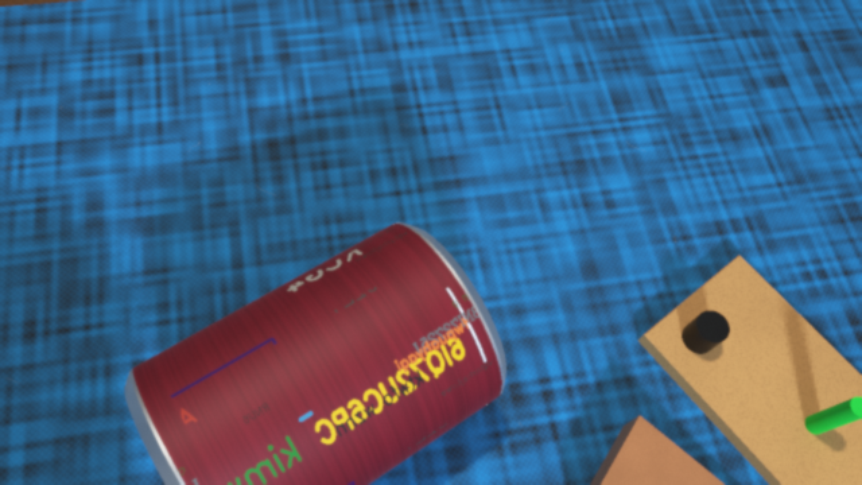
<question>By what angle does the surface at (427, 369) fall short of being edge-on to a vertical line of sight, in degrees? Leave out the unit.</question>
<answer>55</answer>
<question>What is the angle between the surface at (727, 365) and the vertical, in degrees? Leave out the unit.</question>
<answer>90</answer>
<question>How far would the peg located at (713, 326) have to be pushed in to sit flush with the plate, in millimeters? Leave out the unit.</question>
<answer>15</answer>
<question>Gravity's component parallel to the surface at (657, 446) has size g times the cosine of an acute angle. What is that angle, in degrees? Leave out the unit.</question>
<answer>77</answer>
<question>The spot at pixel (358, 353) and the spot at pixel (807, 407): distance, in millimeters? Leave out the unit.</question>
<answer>192</answer>
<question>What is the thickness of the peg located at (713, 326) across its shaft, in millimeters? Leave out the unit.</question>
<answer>14</answer>
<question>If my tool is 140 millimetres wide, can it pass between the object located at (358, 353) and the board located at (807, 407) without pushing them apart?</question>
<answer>No</answer>
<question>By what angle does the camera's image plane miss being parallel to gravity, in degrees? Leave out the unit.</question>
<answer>64</answer>
